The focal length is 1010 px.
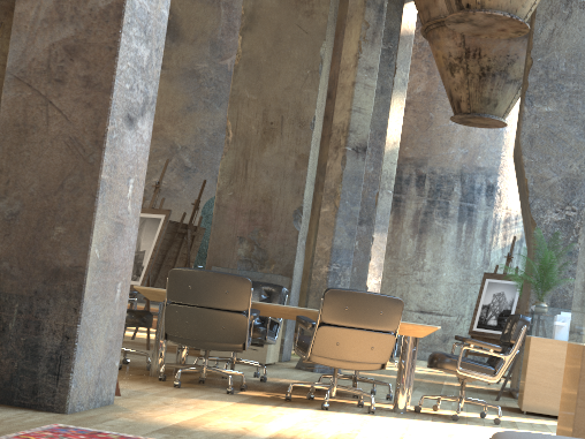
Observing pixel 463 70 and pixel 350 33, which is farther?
pixel 463 70

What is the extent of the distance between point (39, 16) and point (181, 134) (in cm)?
1406

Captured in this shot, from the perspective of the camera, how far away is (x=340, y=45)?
2008 cm

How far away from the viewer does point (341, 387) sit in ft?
24.7

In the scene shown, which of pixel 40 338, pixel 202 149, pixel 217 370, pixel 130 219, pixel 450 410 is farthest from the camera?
pixel 202 149

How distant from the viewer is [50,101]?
546cm

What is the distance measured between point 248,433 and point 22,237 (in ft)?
5.23

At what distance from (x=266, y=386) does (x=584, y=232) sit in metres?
23.7

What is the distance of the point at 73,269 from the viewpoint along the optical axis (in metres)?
5.35

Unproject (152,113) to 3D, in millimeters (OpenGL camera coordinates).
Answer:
(-828, 625, -6076)

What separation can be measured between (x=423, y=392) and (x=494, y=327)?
4.05m

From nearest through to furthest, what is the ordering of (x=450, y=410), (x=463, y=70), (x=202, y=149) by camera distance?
(x=450, y=410)
(x=463, y=70)
(x=202, y=149)

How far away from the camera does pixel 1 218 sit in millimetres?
5445

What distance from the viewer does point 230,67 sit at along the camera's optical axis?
65.3 ft

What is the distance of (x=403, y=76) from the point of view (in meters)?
16.2

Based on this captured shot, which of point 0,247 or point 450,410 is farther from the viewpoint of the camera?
point 450,410

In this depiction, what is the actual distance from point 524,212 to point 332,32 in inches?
130

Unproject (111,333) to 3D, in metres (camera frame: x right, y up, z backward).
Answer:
(-1.04, -0.65, -5.80)

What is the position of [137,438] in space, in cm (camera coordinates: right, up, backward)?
(-73, -103, -473)

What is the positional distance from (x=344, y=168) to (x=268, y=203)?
139 centimetres

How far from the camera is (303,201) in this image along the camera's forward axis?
12.3 m

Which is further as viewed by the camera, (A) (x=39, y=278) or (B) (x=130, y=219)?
(B) (x=130, y=219)

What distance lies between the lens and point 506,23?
9.76 m
